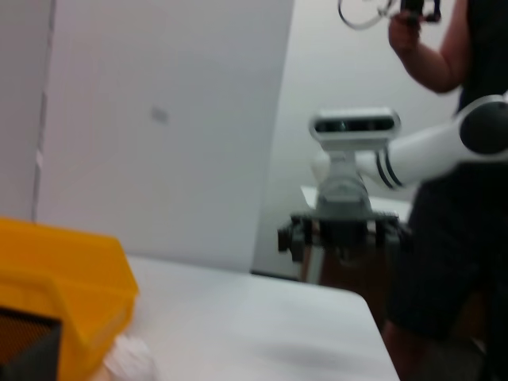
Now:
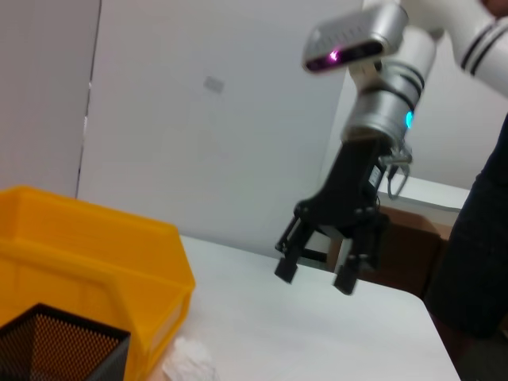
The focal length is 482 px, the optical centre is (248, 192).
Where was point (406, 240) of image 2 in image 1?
[372, 257]
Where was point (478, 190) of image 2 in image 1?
[421, 201]
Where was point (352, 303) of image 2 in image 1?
[296, 305]
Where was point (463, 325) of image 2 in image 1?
[419, 329]
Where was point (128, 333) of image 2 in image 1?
[60, 322]
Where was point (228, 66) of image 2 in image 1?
[169, 94]
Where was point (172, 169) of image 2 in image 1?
[123, 194]
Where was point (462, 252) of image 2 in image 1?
[411, 259]
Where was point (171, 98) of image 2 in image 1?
[119, 126]
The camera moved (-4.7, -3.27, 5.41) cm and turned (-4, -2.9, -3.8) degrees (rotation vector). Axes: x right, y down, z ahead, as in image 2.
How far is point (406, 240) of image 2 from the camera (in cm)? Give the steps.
Match in image 1: (372, 257)
Lens distortion: small
Without the rotation = (372, 257) rotated by (4, 2.9, 3.8) degrees = (394, 233)
Disparity in x = 394 - 406 = -12 px
Pixels from centre = 394 - 248 = 146 px
Depth = (focal length * move right - pixels from centre * move ahead) / disparity = (482 * (-4.7) - 146 * 5.41) / (-12) = (-2265.4 - 789.86) / (-12) = -3055.26 / (-12) = 254.6 cm
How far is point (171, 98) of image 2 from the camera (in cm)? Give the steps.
Match in image 1: (119, 126)
Lens distortion: small
Without the rotation = (119, 126) rotated by (4, 2.9, 3.8) degrees = (149, 85)
Disparity in x = 149 - 171 = -22 px
Pixels from centre = 149 - 248 = -99 px
Depth = (focal length * move right - pixels from centre * move ahead) / disparity = (482 * (-4.7) - (-99) * 5.41) / (-22) = (-2265.4 - (-535.59)) / (-22) = -1729.81 / (-22) = 78.6 cm
